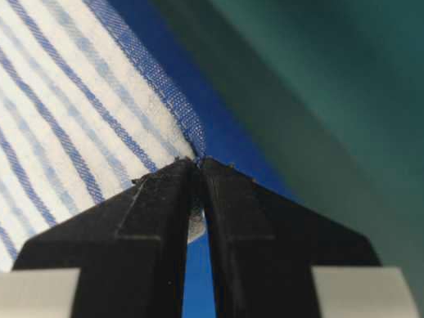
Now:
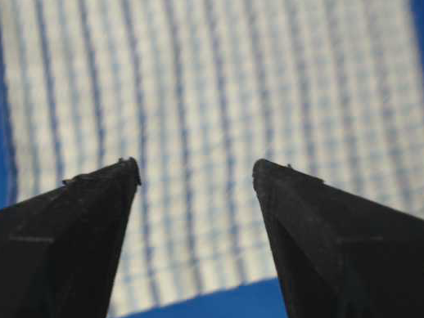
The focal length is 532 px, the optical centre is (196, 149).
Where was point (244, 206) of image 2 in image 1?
out of view
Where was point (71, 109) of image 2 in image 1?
out of view
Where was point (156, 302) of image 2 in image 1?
out of view
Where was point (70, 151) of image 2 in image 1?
out of view
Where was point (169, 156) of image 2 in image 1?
out of view
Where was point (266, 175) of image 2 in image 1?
on the gripper
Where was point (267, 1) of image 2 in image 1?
out of view
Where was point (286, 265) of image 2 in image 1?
on the gripper
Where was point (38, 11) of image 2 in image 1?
out of view
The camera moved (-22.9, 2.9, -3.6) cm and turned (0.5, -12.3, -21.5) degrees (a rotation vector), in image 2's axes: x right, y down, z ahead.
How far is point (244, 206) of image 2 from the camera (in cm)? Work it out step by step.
In image 1: out of view, so can't triangulate
Depth by eye ≈ 32.4 cm
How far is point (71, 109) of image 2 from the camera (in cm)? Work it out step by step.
In image 1: out of view, so can't triangulate
Depth by eye ≈ 32.5 cm
